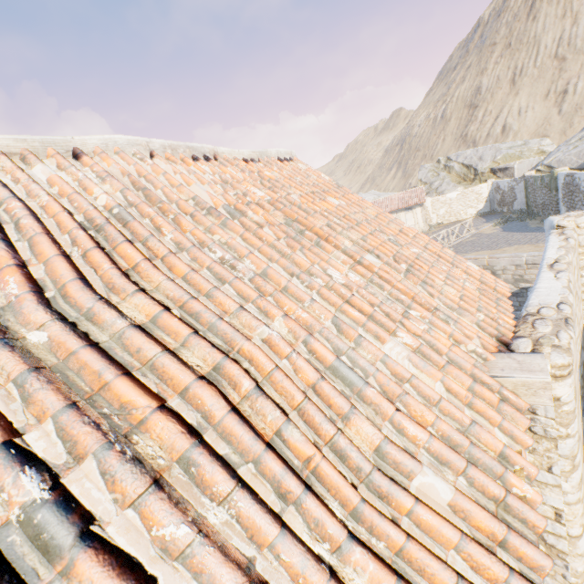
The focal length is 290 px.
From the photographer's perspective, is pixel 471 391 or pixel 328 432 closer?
pixel 328 432

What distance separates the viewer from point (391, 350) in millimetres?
2188

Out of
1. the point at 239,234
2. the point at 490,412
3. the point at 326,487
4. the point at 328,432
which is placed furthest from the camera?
the point at 239,234

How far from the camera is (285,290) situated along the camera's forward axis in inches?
90.2

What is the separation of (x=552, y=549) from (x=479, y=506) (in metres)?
3.15

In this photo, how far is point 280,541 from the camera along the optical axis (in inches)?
40.8

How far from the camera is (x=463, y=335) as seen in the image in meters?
2.68

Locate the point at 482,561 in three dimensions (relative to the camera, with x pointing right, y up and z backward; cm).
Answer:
(81, -115, -125)

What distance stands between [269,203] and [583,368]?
7329 mm

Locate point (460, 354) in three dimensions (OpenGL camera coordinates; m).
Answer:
(1.45, -0.54, -2.51)

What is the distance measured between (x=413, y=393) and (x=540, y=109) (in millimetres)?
63307

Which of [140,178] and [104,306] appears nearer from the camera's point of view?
[104,306]

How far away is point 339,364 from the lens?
1.81 metres

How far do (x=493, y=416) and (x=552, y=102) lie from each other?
63182 millimetres

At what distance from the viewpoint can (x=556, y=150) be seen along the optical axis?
2431cm

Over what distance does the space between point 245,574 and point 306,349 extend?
3.60 feet

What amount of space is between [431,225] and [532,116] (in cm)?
3300

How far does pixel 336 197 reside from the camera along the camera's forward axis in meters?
4.55

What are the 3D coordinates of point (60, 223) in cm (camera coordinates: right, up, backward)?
(-148, 44, -187)

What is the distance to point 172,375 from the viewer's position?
1.37 metres

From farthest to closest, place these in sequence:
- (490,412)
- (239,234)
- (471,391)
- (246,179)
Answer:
(246,179) > (239,234) > (471,391) > (490,412)

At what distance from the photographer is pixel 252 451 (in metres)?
1.24

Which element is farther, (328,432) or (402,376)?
(402,376)
